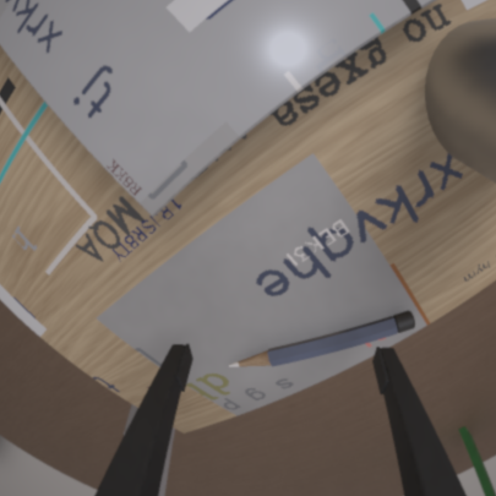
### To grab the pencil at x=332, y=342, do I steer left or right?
right

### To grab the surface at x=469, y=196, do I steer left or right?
right

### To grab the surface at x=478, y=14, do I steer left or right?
right

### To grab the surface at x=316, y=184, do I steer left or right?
right

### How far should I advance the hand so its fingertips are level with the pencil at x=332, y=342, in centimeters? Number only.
2.3

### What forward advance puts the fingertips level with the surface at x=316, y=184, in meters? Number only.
0.030

